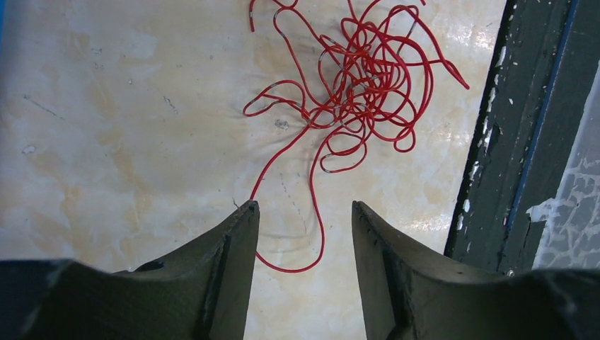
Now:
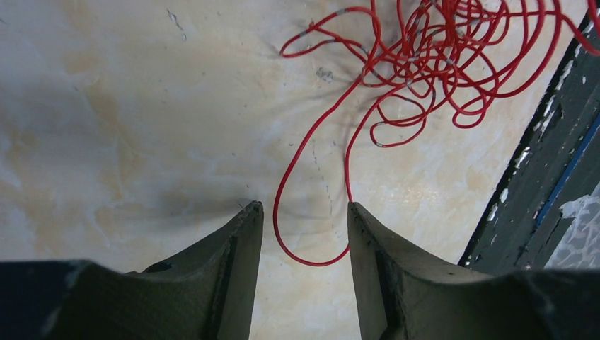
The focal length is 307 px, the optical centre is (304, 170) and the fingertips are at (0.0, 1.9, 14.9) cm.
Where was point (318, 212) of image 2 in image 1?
[295, 232]
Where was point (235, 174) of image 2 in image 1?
[222, 206]
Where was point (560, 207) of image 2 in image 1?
[526, 212]
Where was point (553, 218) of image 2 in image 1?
[523, 223]
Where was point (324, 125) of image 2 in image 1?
[287, 161]
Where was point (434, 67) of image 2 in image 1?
[364, 109]
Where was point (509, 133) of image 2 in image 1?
[455, 151]
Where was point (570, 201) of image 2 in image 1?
[535, 205]
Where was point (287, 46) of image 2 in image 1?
[246, 109]
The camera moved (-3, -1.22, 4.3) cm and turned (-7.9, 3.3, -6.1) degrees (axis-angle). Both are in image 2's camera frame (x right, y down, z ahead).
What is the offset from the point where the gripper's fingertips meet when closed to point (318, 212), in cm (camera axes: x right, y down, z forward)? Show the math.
In image 1: (295, 232)
Lens distortion: small
Corrected for the turn = (295, 232) rotated by (7.9, -3.3, 6.1) degrees = (273, 187)
Shift in x = 273 - 318 = -45 px
Pixels from centre = 273 - 304 = -31 px
Depth = (focal length * move right - pixels from centre * move ahead) / shift = (307 * (-3) - (-31) * 4.3) / (-45) = (-921 - (-133.3)) / (-45) = -787.7 / (-45) = 17.5 cm
Right of the camera = (x - centre x) * depth / focal length = (318 - 304) * 17.5 / 307 = 0.8 cm
Down from the camera = (y - centre y) * depth / focal length = (212 - 170) * 17.5 / 307 = 2.4 cm
From the fingertips = (right, down, depth) - fingertips = (0.8, 2.4, 17.5) - (0.0, 1.9, 14.9) = (0.8, 0.5, 2.6) cm
Would closing now pinch that exact spot? no
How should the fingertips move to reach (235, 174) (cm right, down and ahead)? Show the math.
In image 1: (222, 206)
Lens distortion: small
Corrected for the turn = (222, 206) rotated by (7.9, -3.3, 6.1) degrees = (202, 154)
Shift in x = 202 - 235 = -33 px
Pixels from centre = 202 - 304 = -102 px
Depth = (focal length * move right - pixels from centre * move ahead) / shift = (307 * (-3) - (-102) * 4.3) / (-33) = (-921 - (-438.6)) / (-33) = -482.4 / (-33) = 14.6 cm
Right of the camera = (x - centre x) * depth / focal length = (235 - 304) * 14.6 / 307 = -3.3 cm
Down from the camera = (y - centre y) * depth / focal length = (174 - 170) * 14.6 / 307 = 0.2 cm
From the fingertips = (right, down, depth) - fingertips = (-3.3, 0.2, 14.6) - (0.0, 1.9, 14.9) = (-3.3, -1.7, -0.3) cm
Would closing now pinch that exact spot? maybe
